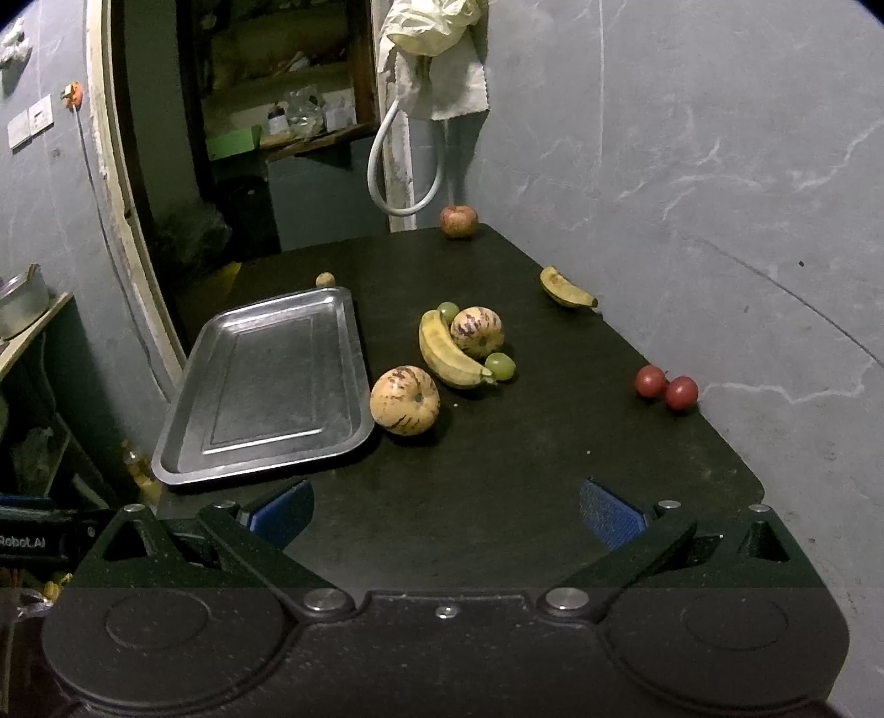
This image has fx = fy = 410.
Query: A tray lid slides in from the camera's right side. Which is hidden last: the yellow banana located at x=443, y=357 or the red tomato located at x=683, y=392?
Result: The yellow banana.
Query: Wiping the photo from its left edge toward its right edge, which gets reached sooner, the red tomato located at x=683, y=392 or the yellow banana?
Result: The yellow banana.
